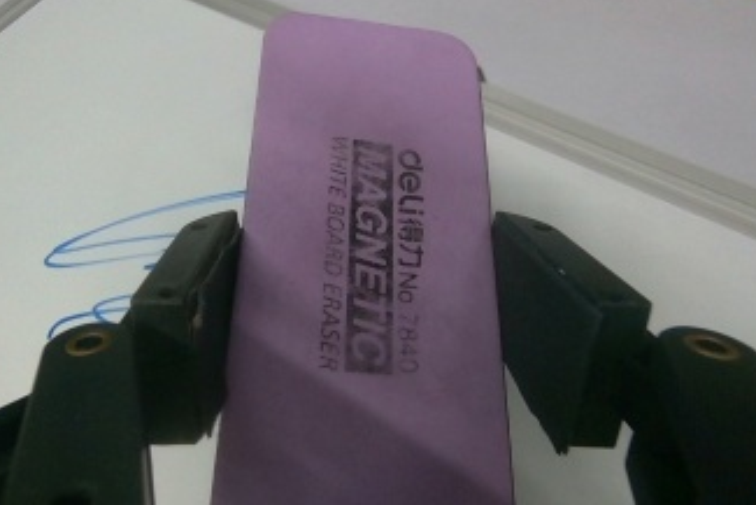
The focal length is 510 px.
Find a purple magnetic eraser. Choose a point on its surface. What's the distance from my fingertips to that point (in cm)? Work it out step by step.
Where the fingertips would meet: at (353, 254), depth ≈ 11.2 cm
Purple magnetic eraser: at (364, 420), depth ≈ 7.9 cm
Forward = object depth − fingertip depth = 7.9 − 11.2 = -3.3 cm
Right of the fingertips ≈ -0.1 cm
Down from the fingertips ≈ 2.4 cm
Straight-line distance = √(forward² + right² + down²) = √((-3.3)² + (-0.1)² + 2.4²) = 4.1 cm
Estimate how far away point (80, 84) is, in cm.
24.7
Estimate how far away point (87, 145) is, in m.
0.226
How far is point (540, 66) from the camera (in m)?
0.219
